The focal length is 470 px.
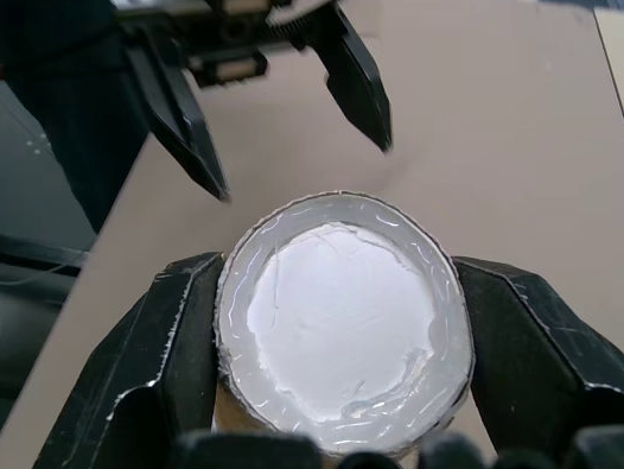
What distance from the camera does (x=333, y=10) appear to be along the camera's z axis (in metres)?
0.217

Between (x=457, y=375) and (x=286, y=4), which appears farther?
(x=286, y=4)

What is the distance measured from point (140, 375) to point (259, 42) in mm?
179

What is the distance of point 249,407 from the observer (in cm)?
7.9

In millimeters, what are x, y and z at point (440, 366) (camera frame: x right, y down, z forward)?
(24, 24, 86)

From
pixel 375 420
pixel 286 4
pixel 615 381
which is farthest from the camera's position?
pixel 286 4

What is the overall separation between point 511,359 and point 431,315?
1.9cm

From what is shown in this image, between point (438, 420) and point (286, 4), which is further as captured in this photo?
point (286, 4)

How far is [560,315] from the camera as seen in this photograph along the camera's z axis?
0.225 feet

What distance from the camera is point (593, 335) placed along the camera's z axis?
0.214 feet

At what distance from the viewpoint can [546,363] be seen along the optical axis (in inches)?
2.54

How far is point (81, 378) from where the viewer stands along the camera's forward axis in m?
0.062

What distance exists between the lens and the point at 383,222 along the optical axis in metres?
0.101

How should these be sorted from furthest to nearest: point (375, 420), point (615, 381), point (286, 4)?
point (286, 4), point (375, 420), point (615, 381)

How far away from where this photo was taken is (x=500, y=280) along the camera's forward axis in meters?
0.081

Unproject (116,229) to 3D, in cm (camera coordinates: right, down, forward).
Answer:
(-13.0, -0.3, 31.0)

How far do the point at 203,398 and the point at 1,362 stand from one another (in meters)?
0.428

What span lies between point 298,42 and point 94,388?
0.199 m

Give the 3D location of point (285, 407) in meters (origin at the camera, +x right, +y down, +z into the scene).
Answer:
(-0.005, 0.030, 0.080)

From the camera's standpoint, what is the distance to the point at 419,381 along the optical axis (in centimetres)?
8.5

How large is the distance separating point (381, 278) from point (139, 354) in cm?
5.1

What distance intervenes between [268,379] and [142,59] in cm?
14.5

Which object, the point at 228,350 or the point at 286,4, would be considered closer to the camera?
the point at 228,350
